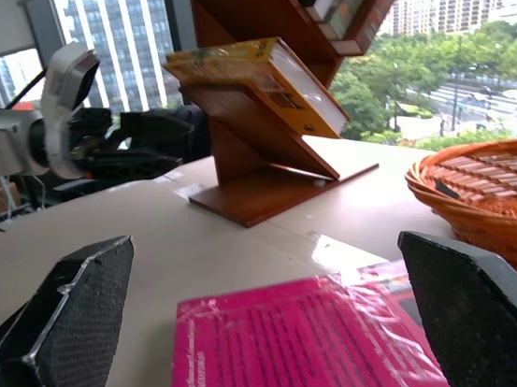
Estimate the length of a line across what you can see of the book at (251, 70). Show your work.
Physical size ~ 17.4 cm
Edges: (199, 48), (342, 108)
Size in the image = sqrt((342 - 199)**2 + (108 - 48)**2) = 155 px
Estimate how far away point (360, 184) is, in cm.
50.5
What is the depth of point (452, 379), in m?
0.077
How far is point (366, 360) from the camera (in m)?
0.197
